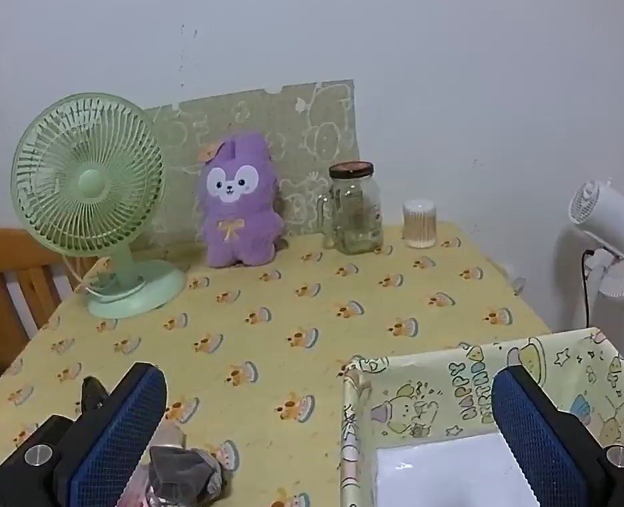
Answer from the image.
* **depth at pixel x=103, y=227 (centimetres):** 49
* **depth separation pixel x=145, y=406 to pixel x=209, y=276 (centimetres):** 57
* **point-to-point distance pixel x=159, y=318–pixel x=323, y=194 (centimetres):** 37
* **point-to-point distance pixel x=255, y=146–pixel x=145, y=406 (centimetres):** 63
